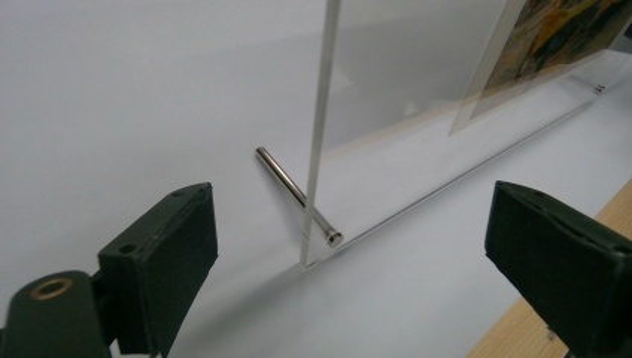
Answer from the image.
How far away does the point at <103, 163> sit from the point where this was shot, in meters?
0.16 meters
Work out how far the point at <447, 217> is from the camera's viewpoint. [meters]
0.18 meters
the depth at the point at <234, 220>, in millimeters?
153 millimeters
